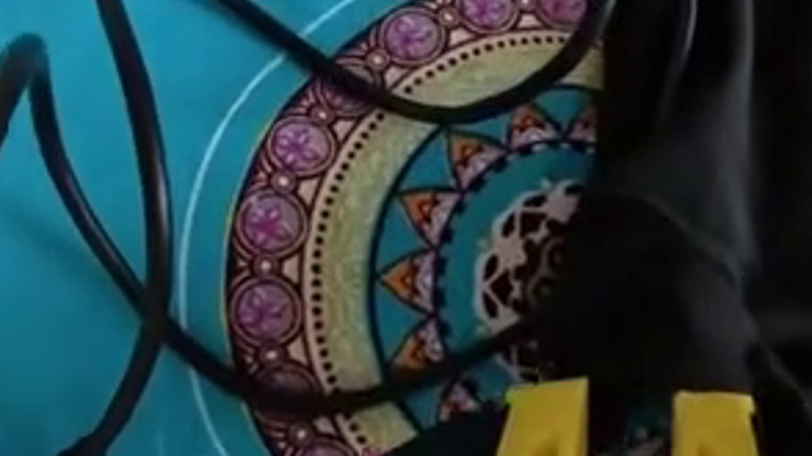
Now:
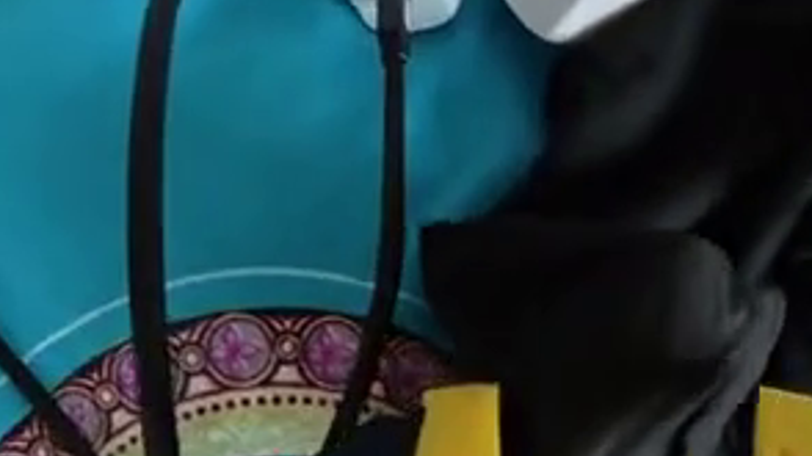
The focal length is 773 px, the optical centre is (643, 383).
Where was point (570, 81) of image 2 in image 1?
moved
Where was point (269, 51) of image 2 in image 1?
out of view
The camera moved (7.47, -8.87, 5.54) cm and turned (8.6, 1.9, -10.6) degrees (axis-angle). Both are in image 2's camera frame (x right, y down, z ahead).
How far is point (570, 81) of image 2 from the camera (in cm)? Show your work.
In image 1: it moved, so can't triangulate
Depth ~ 22.8 cm
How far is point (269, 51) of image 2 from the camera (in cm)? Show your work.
In image 1: out of view, so can't triangulate
Depth ~ 20.8 cm
